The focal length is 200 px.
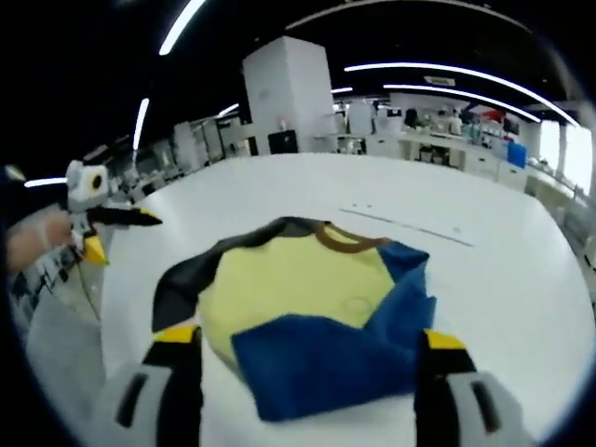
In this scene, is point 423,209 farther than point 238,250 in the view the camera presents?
Yes

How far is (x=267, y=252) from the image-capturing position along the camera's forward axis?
0.32 m

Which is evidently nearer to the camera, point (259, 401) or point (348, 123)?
point (259, 401)

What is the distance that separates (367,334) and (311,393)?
68 mm

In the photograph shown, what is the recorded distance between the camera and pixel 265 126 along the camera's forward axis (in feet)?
8.85

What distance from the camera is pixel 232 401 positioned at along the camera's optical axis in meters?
0.13

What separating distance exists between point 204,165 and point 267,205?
5.87 m

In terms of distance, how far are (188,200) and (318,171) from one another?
55.3 cm

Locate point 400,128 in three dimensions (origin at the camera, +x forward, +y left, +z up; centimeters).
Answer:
(192.5, -114.9, 135.1)

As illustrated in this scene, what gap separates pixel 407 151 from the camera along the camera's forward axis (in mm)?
2155

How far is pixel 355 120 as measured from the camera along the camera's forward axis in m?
1.99

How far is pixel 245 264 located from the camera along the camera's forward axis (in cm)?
26.6

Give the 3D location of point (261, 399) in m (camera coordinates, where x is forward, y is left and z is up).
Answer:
(0.125, 0.039, -0.137)

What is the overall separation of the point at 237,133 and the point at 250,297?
5.89 meters

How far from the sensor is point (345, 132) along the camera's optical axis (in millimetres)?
2307

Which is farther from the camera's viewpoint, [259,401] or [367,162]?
[367,162]

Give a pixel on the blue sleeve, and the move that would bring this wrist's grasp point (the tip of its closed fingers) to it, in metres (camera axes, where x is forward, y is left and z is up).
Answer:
(344, 344), offset (0.014, -0.019, -0.029)

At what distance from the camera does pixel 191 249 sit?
383 millimetres
